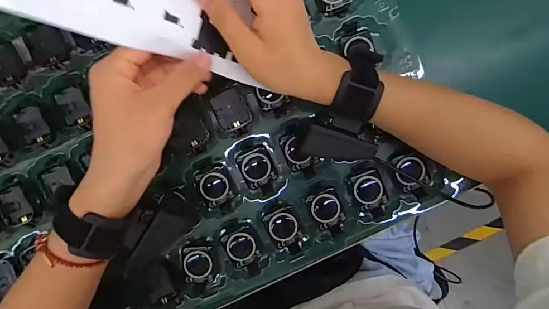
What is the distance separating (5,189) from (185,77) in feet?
0.783

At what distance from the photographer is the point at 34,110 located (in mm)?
335

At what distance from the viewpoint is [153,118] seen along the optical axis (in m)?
0.241

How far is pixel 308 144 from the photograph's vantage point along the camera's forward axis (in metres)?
0.333

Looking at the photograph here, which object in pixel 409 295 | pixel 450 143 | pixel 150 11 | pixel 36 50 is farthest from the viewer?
pixel 409 295

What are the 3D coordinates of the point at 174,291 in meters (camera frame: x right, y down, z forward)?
(-0.099, 0.136, 0.338)

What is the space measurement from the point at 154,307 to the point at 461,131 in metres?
0.329

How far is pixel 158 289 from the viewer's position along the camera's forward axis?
0.339m

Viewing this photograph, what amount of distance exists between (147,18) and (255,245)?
8.78 inches

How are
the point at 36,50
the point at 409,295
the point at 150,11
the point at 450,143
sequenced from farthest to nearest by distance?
1. the point at 409,295
2. the point at 36,50
3. the point at 450,143
4. the point at 150,11

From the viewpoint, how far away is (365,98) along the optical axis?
0.268 metres

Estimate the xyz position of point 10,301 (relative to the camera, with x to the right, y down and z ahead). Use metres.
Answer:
(-0.197, 0.110, 0.257)

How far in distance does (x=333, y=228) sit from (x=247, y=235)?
86mm

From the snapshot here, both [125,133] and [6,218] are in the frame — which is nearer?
[125,133]

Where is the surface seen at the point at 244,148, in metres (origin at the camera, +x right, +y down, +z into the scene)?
(-0.030, -0.006, 0.337)

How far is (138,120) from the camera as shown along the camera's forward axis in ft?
0.777

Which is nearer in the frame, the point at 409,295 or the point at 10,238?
the point at 10,238

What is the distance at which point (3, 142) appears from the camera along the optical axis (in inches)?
13.31

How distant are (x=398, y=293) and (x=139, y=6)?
1.442ft

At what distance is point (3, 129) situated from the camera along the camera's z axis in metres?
0.335

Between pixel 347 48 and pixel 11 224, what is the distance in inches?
14.84

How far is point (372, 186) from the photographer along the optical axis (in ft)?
1.103

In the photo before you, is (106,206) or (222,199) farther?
(222,199)
